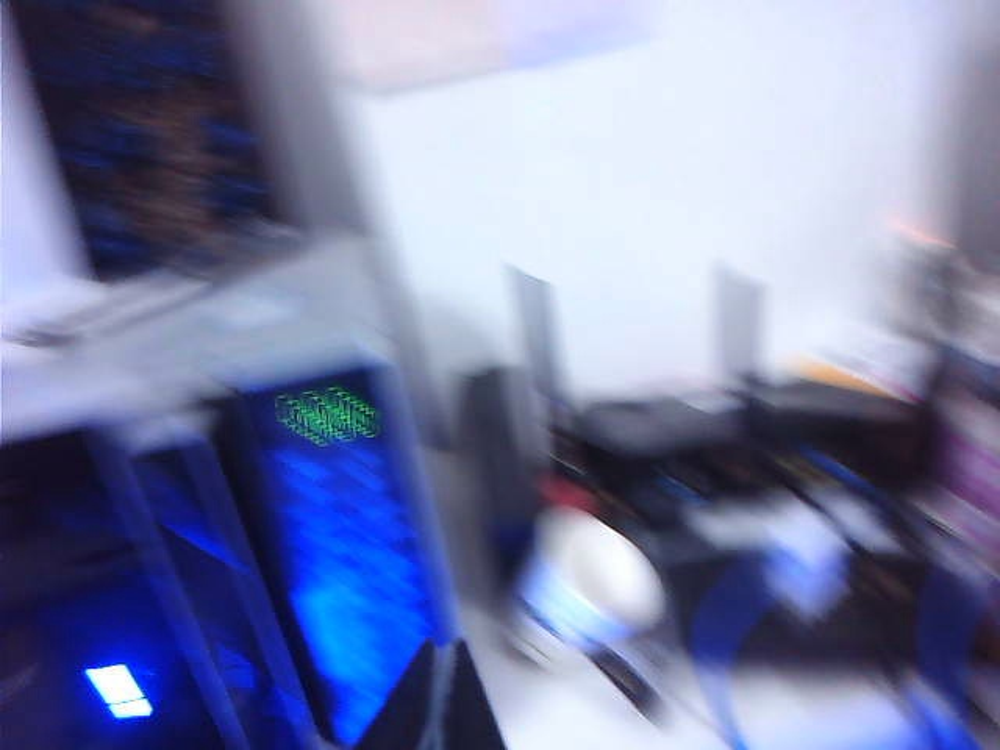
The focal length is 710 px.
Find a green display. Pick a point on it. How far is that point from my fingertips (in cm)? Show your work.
Where the fingertips would meet: pixel (442, 649), depth ≈ 9.6 cm
Green display: pixel (332, 414), depth ≈ 35.3 cm
Ahead = object depth − fingertip depth = 35.3 − 9.6 = 25.7 cm
Right of the fingertips ≈ -7.9 cm
Down from the fingertips ≈ -1.6 cm
Straight-line distance = √(ahead² + right² + down²) = √(25.7² + (-7.9)² + (-1.6)²) = 26.9 cm
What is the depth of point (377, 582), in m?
0.39
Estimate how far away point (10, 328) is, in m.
0.49
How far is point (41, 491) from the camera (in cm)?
34.7
